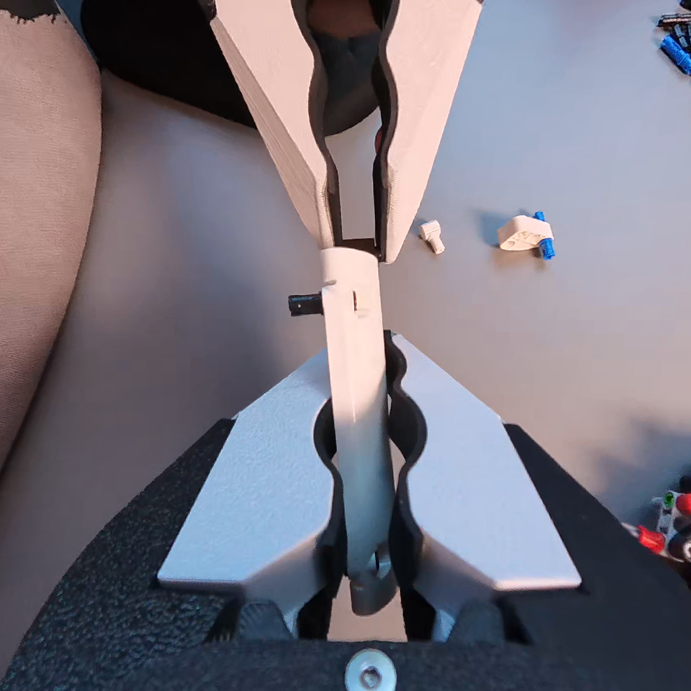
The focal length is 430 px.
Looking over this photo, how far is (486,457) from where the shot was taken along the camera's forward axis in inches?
3.25

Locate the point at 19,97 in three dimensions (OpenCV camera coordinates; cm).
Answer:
(-14.3, -10.8, 21.1)

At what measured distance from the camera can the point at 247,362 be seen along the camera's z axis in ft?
0.661

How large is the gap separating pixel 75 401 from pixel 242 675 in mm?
192

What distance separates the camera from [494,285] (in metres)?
0.200

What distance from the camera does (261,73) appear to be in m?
0.112

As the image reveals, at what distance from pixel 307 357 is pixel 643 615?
0.522ft

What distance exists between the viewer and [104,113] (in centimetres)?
26.3

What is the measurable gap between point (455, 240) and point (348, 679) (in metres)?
0.195

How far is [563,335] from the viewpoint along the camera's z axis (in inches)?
7.40

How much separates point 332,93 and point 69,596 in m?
0.235

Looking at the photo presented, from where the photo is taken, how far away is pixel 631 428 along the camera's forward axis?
170 millimetres

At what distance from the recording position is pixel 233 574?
0.063 m

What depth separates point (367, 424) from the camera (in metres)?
0.101

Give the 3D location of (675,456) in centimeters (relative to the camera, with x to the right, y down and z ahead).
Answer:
(13.8, 4.7, 16.4)

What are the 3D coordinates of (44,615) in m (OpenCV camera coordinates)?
(-0.042, 0.038, 0.060)
